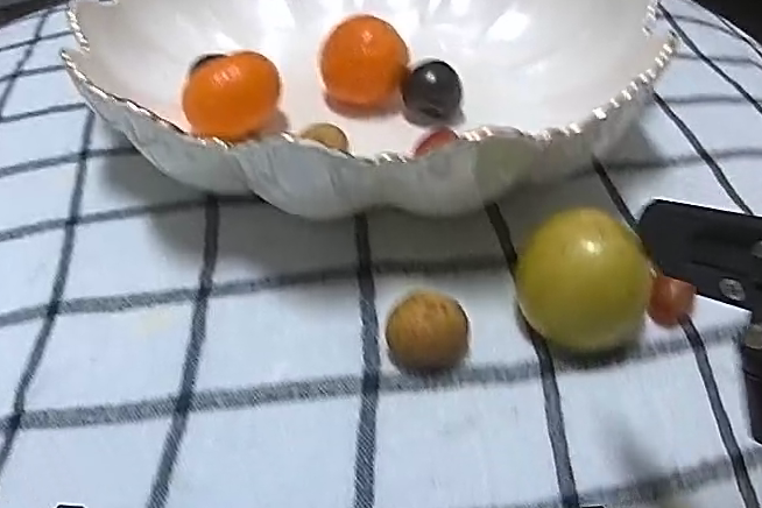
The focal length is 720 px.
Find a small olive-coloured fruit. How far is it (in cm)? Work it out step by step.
Pixel: (430, 336)
Edge pixels: (385, 331), (468, 331)
Apparent span = 468 - 385 = 83 px
Actual span ~ 2.7 cm
Distance = focal length * actual span / apparent span = 720 * 2.7 / 83 = 23.4 cm
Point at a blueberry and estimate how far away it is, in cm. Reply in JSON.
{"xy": [430, 93], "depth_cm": 31.3}
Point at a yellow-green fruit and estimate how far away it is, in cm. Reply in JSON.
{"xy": [585, 277], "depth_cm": 21.7}
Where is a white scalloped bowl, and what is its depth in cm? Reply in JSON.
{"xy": [559, 57], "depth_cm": 34.8}
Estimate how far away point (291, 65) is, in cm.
37.8
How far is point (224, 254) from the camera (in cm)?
28.5
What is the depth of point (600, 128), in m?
0.238
